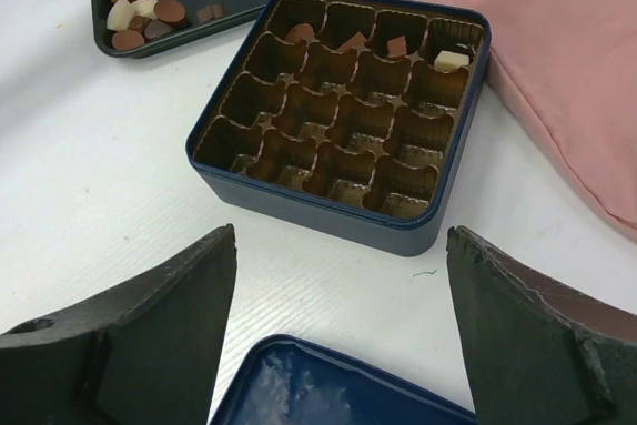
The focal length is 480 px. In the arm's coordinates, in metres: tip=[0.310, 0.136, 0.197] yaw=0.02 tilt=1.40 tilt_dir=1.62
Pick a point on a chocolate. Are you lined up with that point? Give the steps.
Chocolate: at (127, 40)
Where the gripper would land if lowered vertically: (377, 345)
Error right in the picture ≈ -0.230 m
Error up in the picture ≈ 0.282 m
Picture right, in the arm's axes = (cos(yaw), sin(yaw)) = (cos(0.02), sin(0.02)) = (1.000, 0.020)
Picture up, in the arm's axes = (-sin(yaw), cos(yaw)) = (-0.020, 1.000)
Move = error right × picture right + error up × picture up = -0.230 × (1.000, 0.020) + 0.282 × (-0.020, 1.000) = (-0.236, 0.277) m
Target = tip + move = (0.310, 0.136) + (-0.236, 0.277) = (0.074, 0.413) m
Length of the move = √((-0.236)² + 0.277²) = 0.364 m
Lined up (within 0.02 m)? 0.364 ≥ 0.02, so no
